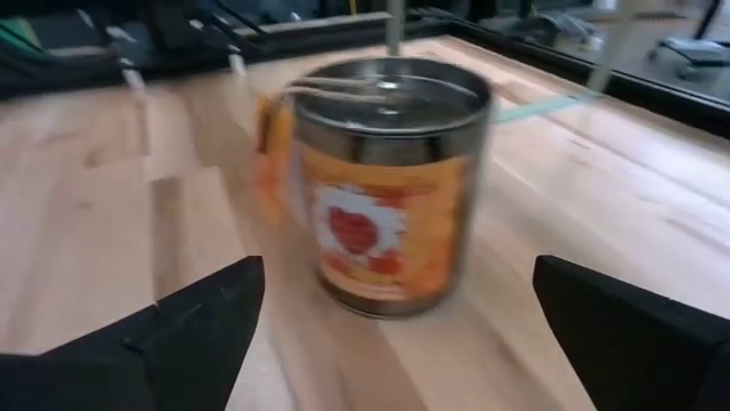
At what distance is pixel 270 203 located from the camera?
0.16 m

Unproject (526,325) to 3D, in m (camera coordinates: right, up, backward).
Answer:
(0.066, -0.051, -0.159)

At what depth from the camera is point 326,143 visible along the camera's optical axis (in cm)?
12.1

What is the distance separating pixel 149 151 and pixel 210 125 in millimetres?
54

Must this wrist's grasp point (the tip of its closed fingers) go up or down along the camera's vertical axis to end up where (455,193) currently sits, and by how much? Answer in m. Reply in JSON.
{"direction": "up", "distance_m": 0.023}

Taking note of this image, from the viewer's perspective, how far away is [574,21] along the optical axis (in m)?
3.39

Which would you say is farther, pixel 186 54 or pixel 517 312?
pixel 186 54

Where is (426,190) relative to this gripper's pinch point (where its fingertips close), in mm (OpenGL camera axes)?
(7, 24, -14)

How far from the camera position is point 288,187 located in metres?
0.14

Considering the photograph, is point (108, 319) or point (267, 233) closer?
point (108, 319)

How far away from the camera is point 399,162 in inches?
4.61

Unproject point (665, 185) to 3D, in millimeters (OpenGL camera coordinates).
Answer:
(192, 14, -240)

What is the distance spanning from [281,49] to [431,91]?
0.37 metres

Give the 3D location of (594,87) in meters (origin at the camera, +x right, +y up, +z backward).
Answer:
(0.210, 0.113, -0.347)

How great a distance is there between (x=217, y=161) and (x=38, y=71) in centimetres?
26.1

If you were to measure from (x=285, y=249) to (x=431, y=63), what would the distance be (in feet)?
0.38

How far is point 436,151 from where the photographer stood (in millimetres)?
117

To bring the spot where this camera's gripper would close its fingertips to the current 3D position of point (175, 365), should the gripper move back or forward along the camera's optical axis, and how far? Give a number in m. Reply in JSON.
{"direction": "back", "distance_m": 0.044}

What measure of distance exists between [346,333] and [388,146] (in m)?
0.09

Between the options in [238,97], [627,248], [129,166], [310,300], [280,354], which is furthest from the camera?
[238,97]

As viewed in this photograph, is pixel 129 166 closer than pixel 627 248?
No

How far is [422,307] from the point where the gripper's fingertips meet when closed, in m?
0.06

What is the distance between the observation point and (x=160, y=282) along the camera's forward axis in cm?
17.9

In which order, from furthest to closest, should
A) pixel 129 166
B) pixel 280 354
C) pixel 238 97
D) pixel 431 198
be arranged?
pixel 238 97 > pixel 129 166 > pixel 280 354 > pixel 431 198

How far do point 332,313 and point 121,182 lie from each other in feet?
0.61

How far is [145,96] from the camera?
0.37m

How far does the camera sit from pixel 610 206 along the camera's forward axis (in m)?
0.22
